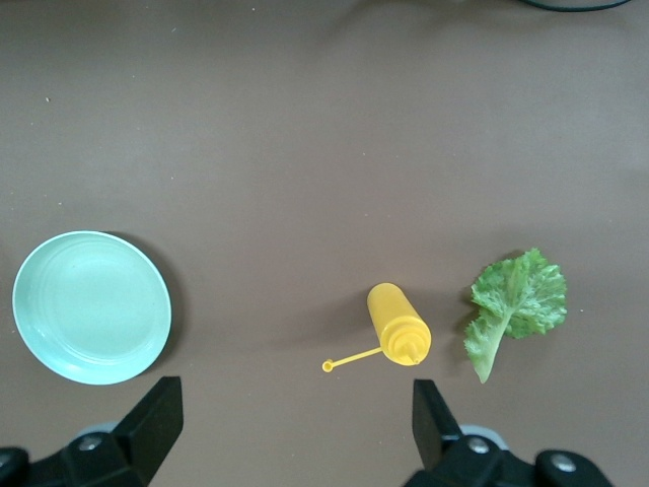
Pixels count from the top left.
Tell me the gap between the fingertips and the green lettuce leaf. In inches, please. 16.1
Am I to the right of the yellow squeeze bottle, meaning I should slide left? (yes/no) No
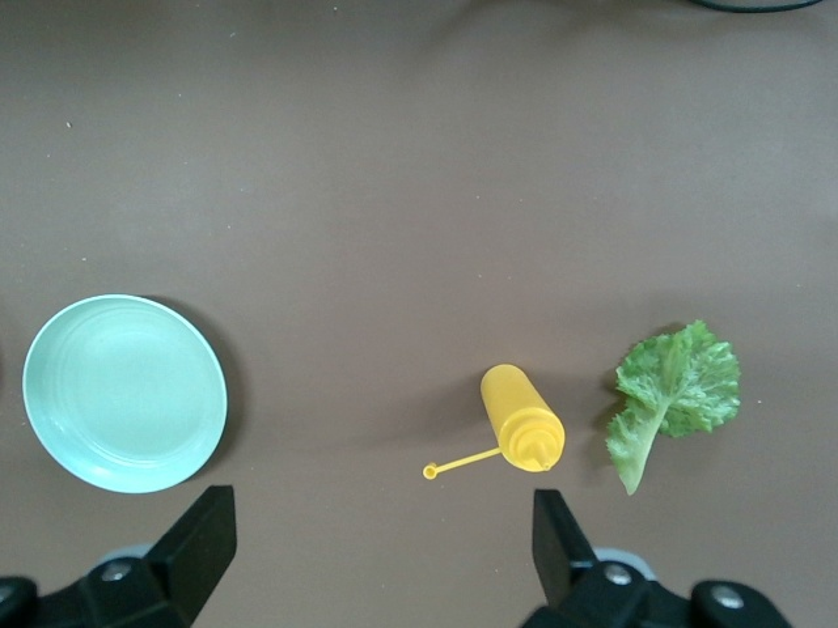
Tell me the gap between the fingertips and the lettuce leaf. In inches, please. 16.0
Am I to the right of the plate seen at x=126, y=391, meaning I should slide left? (yes/no) Yes
